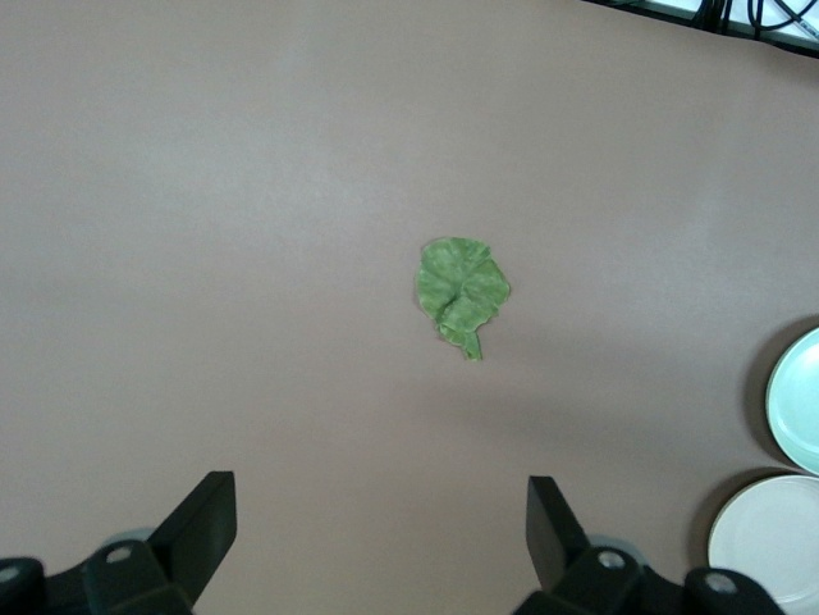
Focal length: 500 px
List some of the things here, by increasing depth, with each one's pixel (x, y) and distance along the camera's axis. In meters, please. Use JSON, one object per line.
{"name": "green leaf", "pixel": [460, 286], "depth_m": 0.600}
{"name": "white plate", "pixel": [768, 533], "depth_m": 0.619}

